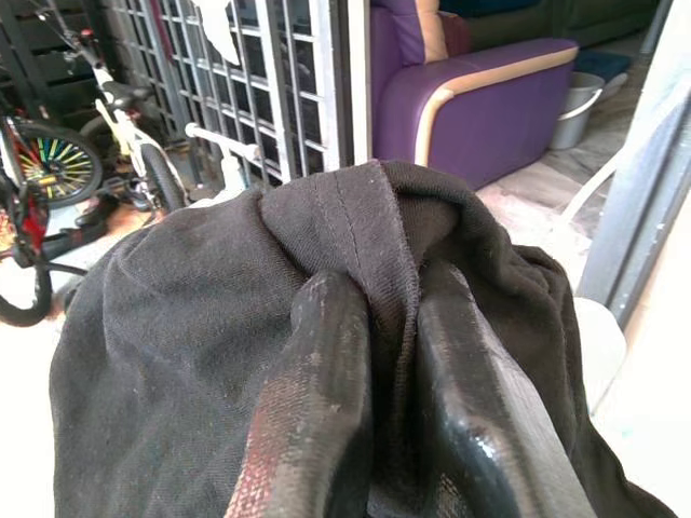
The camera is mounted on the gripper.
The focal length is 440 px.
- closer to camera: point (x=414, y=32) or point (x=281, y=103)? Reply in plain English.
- Point (x=281, y=103) sits closer.
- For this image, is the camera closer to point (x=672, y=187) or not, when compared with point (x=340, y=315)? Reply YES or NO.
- NO
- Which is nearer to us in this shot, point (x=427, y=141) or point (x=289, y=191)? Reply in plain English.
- point (x=289, y=191)
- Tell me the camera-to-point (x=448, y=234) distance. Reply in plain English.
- It's roughly 10.5 cm from the lens.
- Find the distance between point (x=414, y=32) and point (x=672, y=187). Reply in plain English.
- I get 98.9 cm.
